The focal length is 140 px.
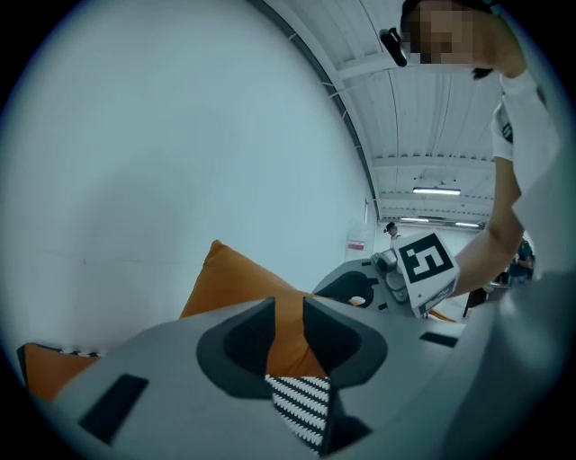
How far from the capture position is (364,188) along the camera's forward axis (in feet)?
8.383

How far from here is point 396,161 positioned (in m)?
2.022

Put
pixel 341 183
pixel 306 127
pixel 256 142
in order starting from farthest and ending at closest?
pixel 341 183, pixel 306 127, pixel 256 142

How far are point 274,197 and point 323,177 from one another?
1.921 ft

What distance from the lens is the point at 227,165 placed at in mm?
431

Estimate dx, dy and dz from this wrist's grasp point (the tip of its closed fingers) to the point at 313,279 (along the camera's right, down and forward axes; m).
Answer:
(0.179, 0.323, 0.881)

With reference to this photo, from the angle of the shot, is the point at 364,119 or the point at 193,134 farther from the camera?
the point at 364,119

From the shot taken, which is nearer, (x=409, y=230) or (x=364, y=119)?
(x=364, y=119)

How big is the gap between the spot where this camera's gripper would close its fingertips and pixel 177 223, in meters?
0.403

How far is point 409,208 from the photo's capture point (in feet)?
13.885

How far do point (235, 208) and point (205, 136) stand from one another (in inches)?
10.85

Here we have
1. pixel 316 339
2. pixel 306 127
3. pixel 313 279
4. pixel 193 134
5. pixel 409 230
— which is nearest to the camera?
pixel 316 339

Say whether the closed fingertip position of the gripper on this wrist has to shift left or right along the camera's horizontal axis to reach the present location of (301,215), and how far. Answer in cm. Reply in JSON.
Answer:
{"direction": "right", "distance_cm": 6.9}

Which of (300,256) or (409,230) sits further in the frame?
(409,230)

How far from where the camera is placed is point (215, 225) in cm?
42.1

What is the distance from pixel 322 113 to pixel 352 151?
3.245ft

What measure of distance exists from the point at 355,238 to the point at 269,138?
135.0 cm

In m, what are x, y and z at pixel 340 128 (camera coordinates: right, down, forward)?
(0.621, -1.240, 1.348)

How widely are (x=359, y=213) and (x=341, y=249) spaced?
1.078 m

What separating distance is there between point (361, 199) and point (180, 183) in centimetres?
256.6

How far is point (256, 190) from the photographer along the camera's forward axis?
542mm

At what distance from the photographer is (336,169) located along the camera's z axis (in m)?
1.222

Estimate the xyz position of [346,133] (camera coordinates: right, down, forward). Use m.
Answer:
(0.763, -1.307, 1.513)

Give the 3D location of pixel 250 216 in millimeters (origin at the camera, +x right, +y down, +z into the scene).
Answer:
(-153, -54, 527)

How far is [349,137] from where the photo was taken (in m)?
1.653

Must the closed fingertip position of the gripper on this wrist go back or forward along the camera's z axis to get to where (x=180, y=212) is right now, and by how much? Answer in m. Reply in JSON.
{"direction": "forward", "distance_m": 0.222}

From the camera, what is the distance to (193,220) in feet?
1.192
